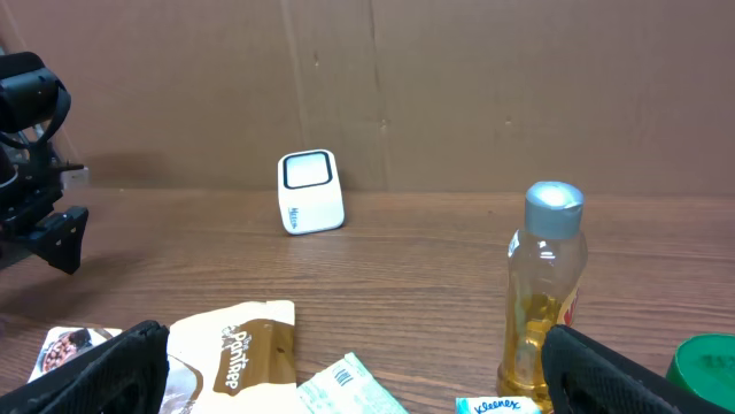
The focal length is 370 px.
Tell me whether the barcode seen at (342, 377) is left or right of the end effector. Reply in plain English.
In the photo, the barcode seen at (342, 377) is found to the left of the gripper.

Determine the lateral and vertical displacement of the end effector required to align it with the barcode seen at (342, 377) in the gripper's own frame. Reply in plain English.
In gripper coordinates, pointing the fingers straight at the barcode seen at (342, 377) calls for a shift of 1.7cm to the left and 16.9cm down.

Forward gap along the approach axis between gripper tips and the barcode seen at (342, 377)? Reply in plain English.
The barcode seen at (342, 377) lies ahead of the gripper tips, along the gripper axis, by 13.4cm.

